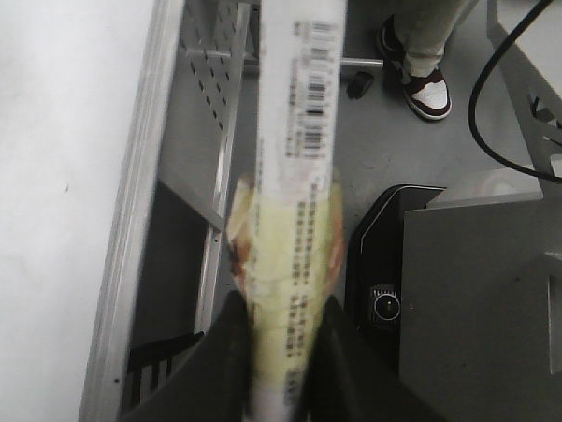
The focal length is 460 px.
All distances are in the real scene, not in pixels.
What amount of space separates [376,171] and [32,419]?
0.982 meters

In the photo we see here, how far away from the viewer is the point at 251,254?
103 millimetres

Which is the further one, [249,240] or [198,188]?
[198,188]

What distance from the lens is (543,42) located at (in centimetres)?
37.2

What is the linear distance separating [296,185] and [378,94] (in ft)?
3.707

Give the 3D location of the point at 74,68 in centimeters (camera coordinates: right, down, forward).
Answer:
(-10.5, -7.2, 23.5)

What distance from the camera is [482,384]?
58.8 cm

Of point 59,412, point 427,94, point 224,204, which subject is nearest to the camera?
point 59,412

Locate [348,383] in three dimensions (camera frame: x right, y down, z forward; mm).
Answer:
(11, 28, 76)

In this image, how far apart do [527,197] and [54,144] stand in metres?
0.507

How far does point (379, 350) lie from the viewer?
0.883m

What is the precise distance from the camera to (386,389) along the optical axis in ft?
0.247

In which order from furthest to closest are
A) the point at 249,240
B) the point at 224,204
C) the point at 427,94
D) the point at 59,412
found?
1. the point at 427,94
2. the point at 224,204
3. the point at 59,412
4. the point at 249,240

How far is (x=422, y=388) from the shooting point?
75.4cm

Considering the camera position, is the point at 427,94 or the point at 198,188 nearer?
the point at 198,188

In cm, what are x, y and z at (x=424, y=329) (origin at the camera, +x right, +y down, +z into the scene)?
(23.2, 19.3, 75.8)

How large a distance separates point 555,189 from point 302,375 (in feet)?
1.556

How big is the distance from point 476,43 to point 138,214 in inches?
46.25

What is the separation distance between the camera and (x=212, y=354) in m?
0.084

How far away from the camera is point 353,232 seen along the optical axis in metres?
1.022

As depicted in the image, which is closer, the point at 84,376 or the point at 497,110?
the point at 84,376

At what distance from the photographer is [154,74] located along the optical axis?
267 millimetres

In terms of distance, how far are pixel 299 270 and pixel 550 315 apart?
0.473 metres
